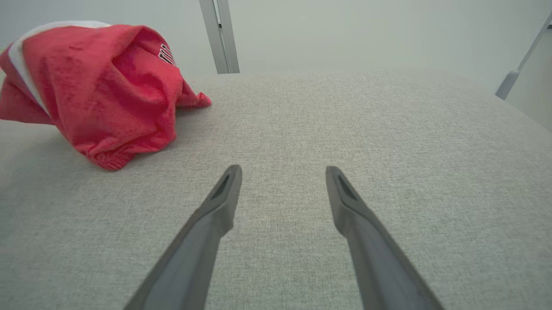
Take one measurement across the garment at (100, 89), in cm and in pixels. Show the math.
Real span ≈ 12.4 cm
Endpoints: (73, 146), (131, 25)
Apparent span = √((131 − 73)² + (146 − 25)²) = 134 px
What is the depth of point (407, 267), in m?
0.060
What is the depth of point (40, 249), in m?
0.160
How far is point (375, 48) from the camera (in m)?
0.644
